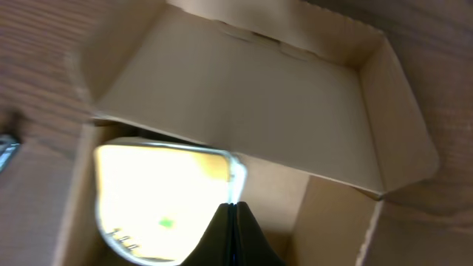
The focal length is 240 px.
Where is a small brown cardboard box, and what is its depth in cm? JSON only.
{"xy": [264, 78], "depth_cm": 19.1}
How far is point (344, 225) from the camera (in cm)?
18.3
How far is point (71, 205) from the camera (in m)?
0.139
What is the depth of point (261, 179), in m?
0.252
